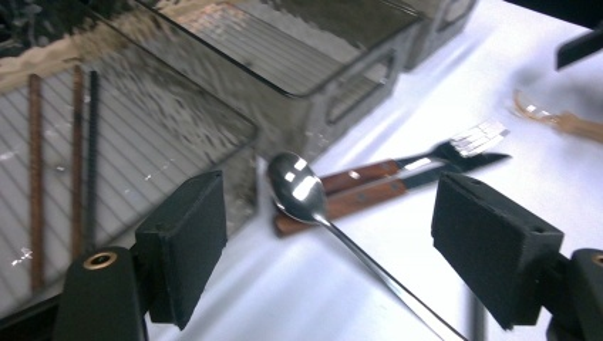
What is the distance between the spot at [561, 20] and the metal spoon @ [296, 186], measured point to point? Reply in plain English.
A string stretched from the spot at [561, 20] to the metal spoon @ [296, 186] would measure 48.6 cm.
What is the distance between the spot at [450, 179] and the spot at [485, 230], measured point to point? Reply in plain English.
A string stretched from the spot at [450, 179] to the spot at [485, 230] would measure 2.0 cm.
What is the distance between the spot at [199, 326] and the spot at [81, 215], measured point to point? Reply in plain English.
A string stretched from the spot at [199, 326] to the spot at [81, 215] would measure 10.9 cm.
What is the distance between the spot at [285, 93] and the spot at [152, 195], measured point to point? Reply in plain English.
A string stretched from the spot at [285, 93] to the spot at [152, 195] would measure 11.8 cm.
